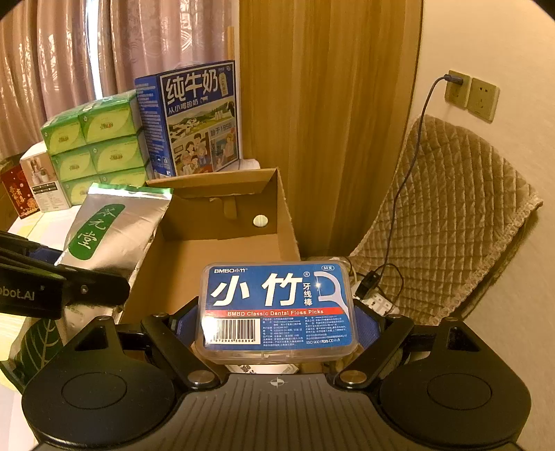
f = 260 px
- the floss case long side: 0.072 m.
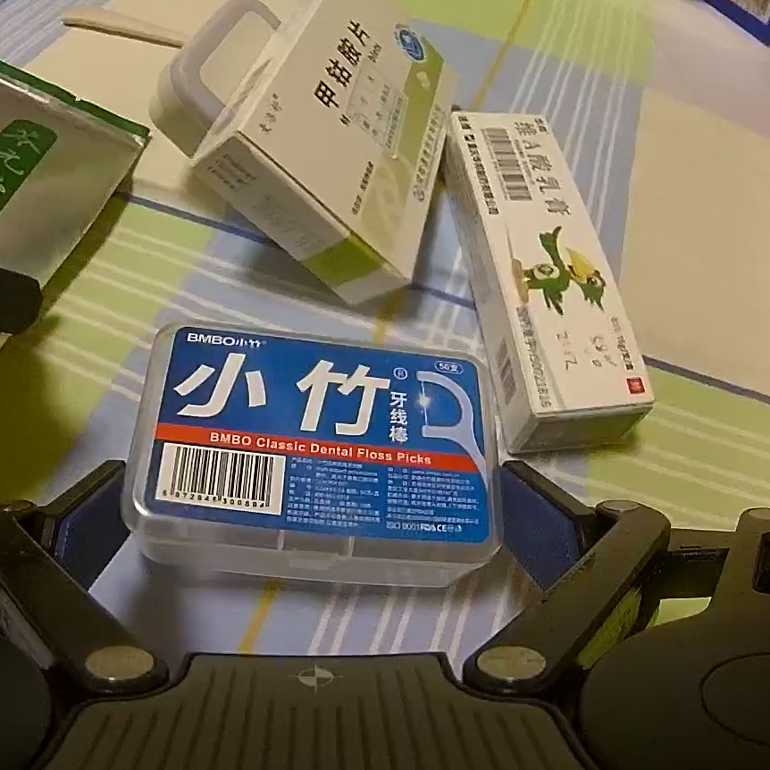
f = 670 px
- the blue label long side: 0.067 m.
